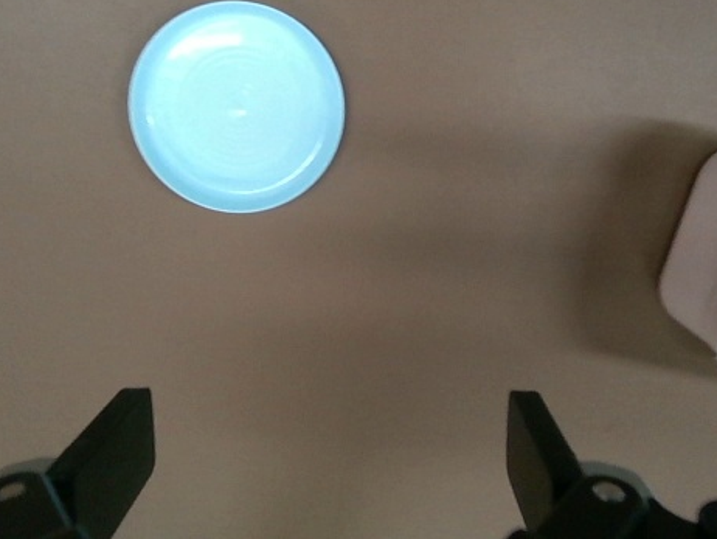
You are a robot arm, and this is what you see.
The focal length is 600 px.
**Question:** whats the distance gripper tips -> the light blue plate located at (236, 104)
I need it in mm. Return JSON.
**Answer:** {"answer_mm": 416}

